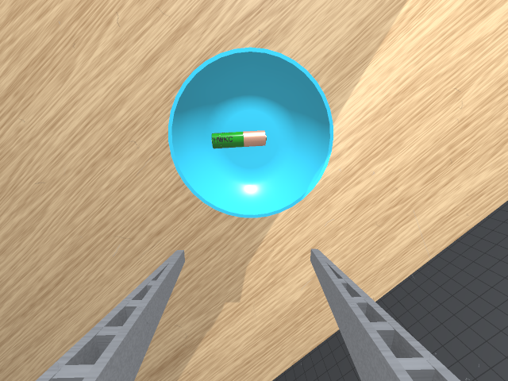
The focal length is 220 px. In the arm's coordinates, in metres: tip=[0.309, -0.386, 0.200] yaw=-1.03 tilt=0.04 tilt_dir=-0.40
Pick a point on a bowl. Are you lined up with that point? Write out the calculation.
Bowl: at (244, 106)
Going straight down, the gripper lands at: (244, 198)
Gap right in the image ≈ 0.002 m
Gap up in the image ≈ 0.086 m
Image right, in the arm's axes = (cos(yaw), sin(yaw)) = (cos(-1.03), sin(-1.03)) = (0.515, -0.857)
Image up, in the arm's axes = (-sin(yaw), cos(yaw)) = (0.857, 0.515)
Move = gap right × image right + gap up × image up = 0.002 × (0.515, -0.857) + 0.086 × (0.857, 0.515) = (0.075, 0.043) m
Target = tip + move = (0.309, -0.386) + (0.075, 0.043) = (0.384, -0.343) m
Length of the move = √(0.075² + 0.043²) = 0.086 m
Lined up (within 0.02 m)? 0.086 ≥ 0.02, so no
